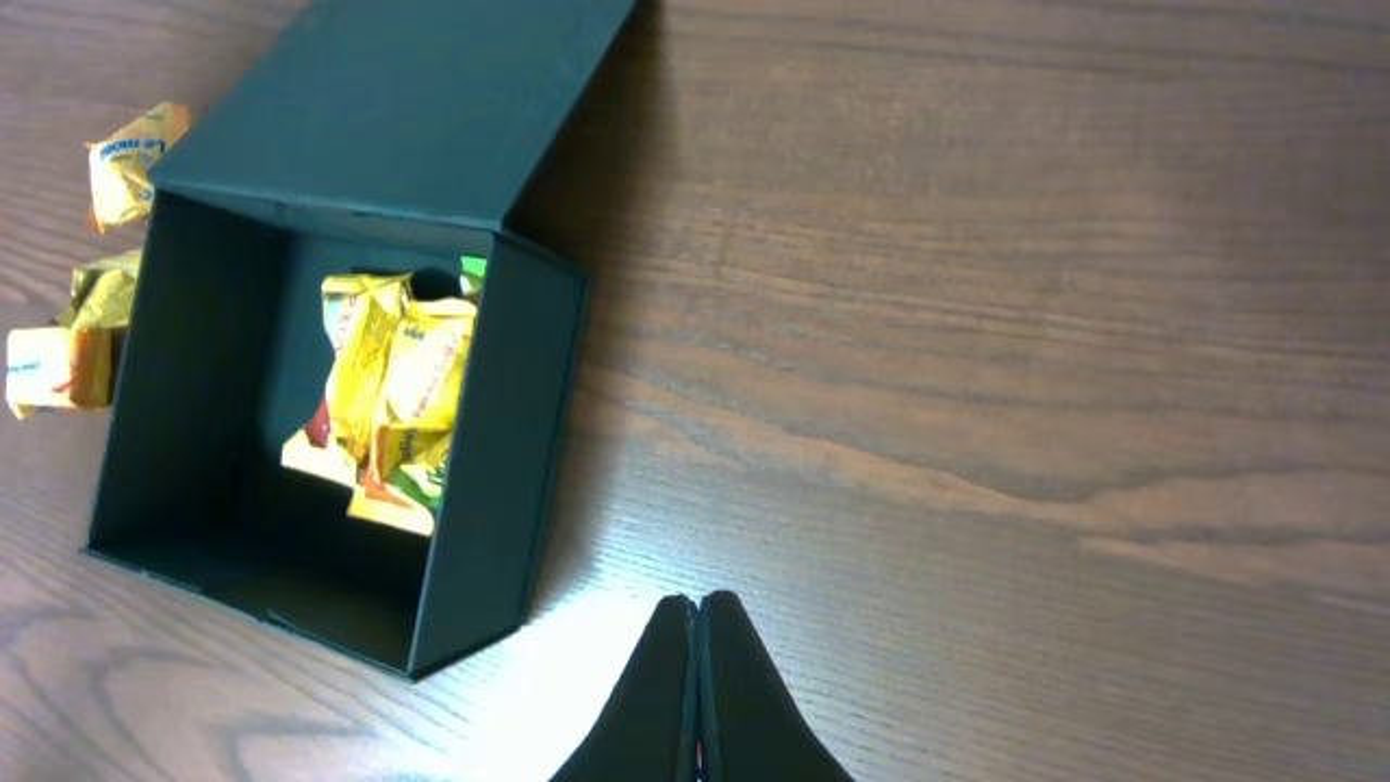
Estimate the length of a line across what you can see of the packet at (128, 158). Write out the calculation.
Real size ≈ 7.9 cm
Endpoints: (97, 227), (152, 109)
Size in the image = √((152 − 97)² + (227 − 109)²) = 130 px
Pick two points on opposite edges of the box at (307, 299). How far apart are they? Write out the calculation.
Real size ≈ 21.1 cm
Endpoints: (142, 270), (576, 348)
Size in the image = √((576 − 142)² + (348 − 270)²) = 441 px
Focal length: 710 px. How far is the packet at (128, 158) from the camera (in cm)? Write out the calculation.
Depth = focal length × real size / size in the image = 710 × 7.9 / 130 = 43.1 cm
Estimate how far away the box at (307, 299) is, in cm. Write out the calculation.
Depth = focal length × real size / size in the image = 710 × 21.1 / 441 = 34.0 cm
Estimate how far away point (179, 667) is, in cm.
41.5
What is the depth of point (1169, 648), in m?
0.266
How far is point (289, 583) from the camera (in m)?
0.342
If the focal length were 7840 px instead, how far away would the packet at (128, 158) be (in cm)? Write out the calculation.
Depth = focal length × real size / size in the image = 7840 × 7.9 / 130 = 476.4 cm
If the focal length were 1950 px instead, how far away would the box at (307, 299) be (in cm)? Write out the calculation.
Depth = focal length × real size / size in the image = 1950 × 21.1 / 441 = 93.3 cm
